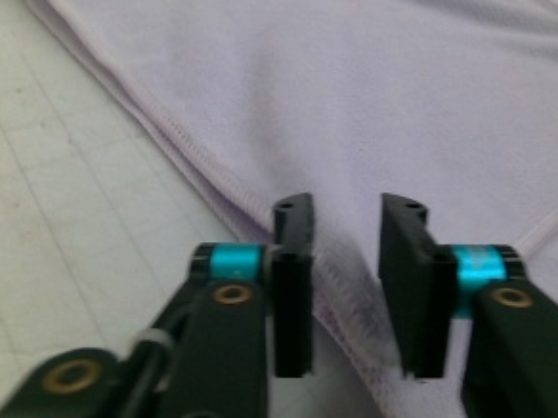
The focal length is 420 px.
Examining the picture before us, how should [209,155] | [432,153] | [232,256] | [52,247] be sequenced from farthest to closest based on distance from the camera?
1. [432,153]
2. [209,155]
3. [52,247]
4. [232,256]

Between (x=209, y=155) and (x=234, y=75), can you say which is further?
(x=234, y=75)

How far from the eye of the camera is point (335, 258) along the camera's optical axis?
12.8cm

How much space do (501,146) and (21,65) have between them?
22.9cm

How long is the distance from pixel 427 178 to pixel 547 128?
9.4 centimetres

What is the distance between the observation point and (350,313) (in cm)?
11.3

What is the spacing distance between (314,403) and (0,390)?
0.080 metres

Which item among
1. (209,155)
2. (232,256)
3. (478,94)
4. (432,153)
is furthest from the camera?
(478,94)

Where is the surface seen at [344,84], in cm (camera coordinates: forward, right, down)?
(21.0, 3.4, -6.3)

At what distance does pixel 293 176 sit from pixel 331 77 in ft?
0.250

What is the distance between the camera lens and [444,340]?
3.08 inches

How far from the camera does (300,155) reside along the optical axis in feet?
0.556

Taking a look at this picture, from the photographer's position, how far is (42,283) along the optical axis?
0.128 meters

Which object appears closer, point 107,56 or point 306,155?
point 306,155

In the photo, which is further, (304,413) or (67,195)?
(67,195)

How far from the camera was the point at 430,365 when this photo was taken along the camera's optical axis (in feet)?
0.260

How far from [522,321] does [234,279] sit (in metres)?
0.047

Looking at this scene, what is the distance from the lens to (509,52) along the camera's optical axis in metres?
0.262

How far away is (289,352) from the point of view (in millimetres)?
80

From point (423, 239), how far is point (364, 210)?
7.6cm

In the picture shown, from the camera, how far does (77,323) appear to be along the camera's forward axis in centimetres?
12.1

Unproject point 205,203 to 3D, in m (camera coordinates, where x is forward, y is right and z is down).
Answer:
(0.155, -0.027, -0.002)

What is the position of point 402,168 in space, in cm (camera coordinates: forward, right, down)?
(18.0, 5.5, -1.8)
